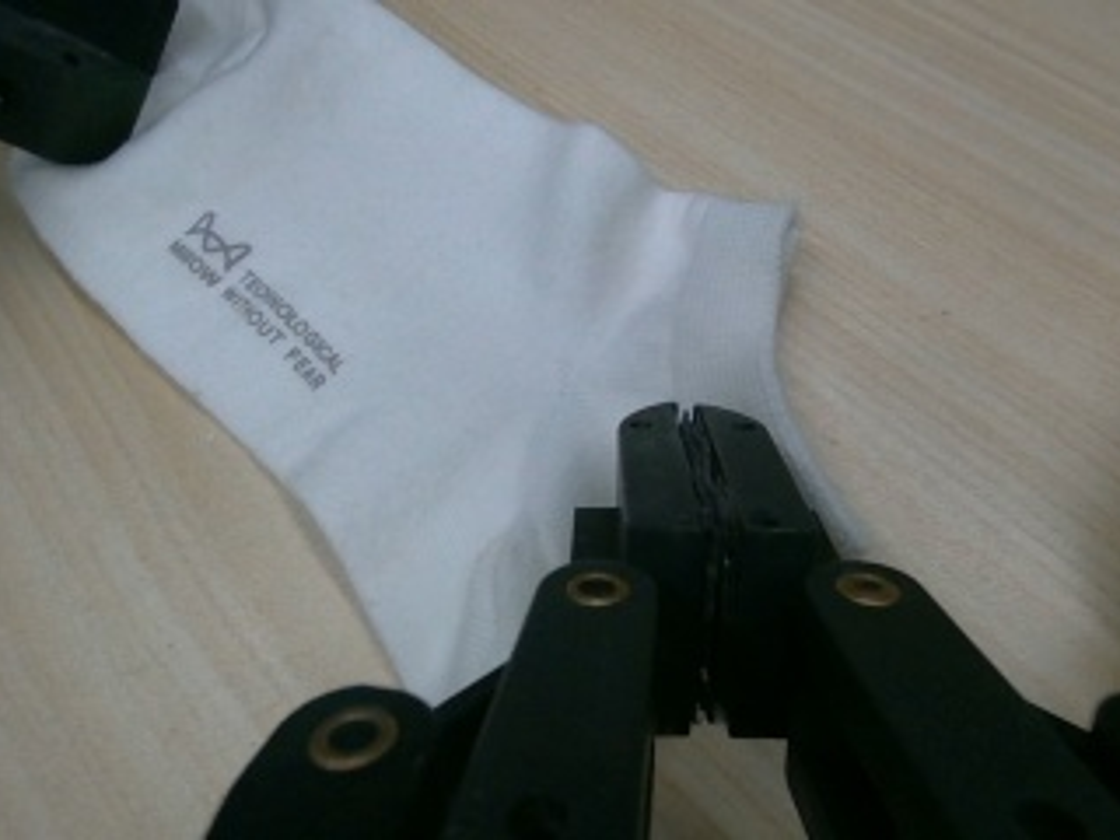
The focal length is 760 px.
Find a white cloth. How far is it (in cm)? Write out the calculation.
Position in the image: (390, 253)
Opposite edges: (268, 464), (634, 165)
Span in the image = √((634 − 268)² + (464 − 165)²) = 473 px
Physical span ≈ 8.3 cm
Depth = focal length × physical span ÷ span in the image = 760 × 8.3 ÷ 473 = 13.3 cm
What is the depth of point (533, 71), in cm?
15.6
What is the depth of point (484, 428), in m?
0.122
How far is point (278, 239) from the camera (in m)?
0.141
